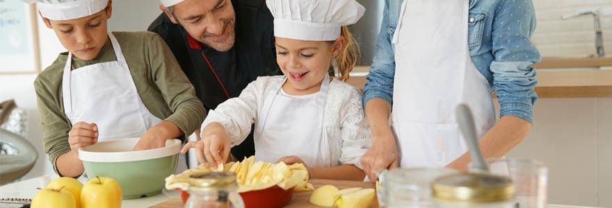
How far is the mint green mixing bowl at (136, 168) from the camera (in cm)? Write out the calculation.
Edge pixels: (79, 157), (179, 157)
Actual size ≈ 19.4 cm
Size in the image = 179 - 79 = 100 px
Focal length ≈ 580 px
Distance from the camera = focal length × actual size / size in the image = 580 × 19.4 / 100 = 112.5 cm
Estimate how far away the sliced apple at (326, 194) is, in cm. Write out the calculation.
Edge pixels: (309, 198), (335, 198)
Actual size ≈ 4.4 cm
Size in the image = 335 - 309 = 26 px
Distance from the camera = focal length × actual size / size in the image = 580 × 4.4 / 26 = 98.2 cm
